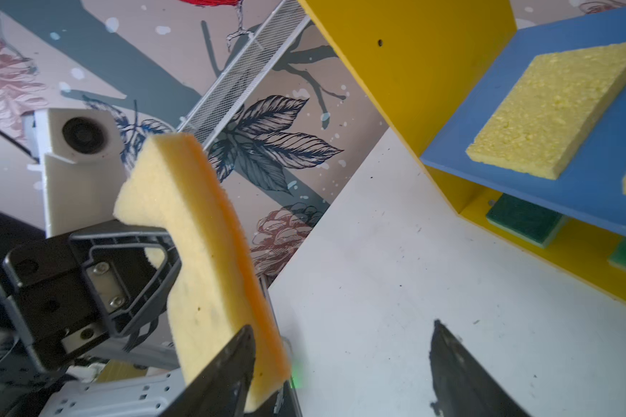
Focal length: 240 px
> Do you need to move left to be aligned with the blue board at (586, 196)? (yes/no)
no
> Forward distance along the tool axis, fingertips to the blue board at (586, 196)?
9.2 cm
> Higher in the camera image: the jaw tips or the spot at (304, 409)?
the jaw tips
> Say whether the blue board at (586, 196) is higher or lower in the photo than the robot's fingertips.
higher
